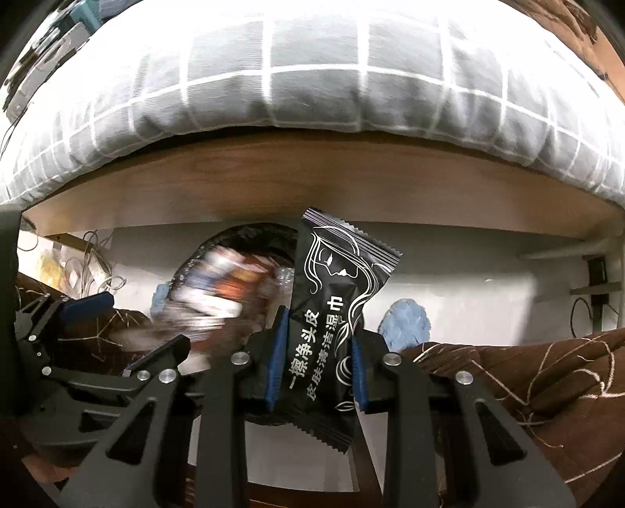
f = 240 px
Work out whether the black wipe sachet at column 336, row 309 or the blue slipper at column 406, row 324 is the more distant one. blue slipper
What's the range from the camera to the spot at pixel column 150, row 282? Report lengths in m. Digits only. 0.557
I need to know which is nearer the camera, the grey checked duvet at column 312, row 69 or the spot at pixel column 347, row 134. grey checked duvet at column 312, row 69
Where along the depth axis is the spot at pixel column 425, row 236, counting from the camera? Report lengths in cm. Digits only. 55.4
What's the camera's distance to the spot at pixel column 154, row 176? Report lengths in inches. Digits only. 7.2
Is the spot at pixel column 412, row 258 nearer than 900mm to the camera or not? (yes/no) yes
